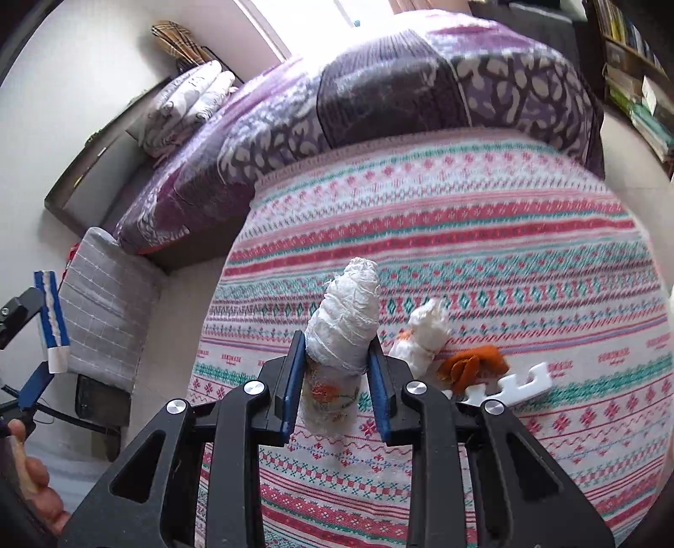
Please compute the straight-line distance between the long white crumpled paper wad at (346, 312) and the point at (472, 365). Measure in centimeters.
Estimated: 12.6 centimetres.
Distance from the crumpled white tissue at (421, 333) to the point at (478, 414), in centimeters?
Approximately 12.5 centimetres.
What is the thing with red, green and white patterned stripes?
A patterned tablecloth
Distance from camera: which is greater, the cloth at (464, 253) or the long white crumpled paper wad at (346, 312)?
The cloth is further away.
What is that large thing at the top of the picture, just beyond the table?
It is a bed with a patterned purple, grey and white cover.
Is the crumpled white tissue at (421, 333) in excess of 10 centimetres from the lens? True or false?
true
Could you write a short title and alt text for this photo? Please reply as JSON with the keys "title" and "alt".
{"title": "Gripper at Work in a Bedroom", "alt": "A black two-jawed gripper reaches around a crumpled white wad over a striped cloth, with a bed in the background."}
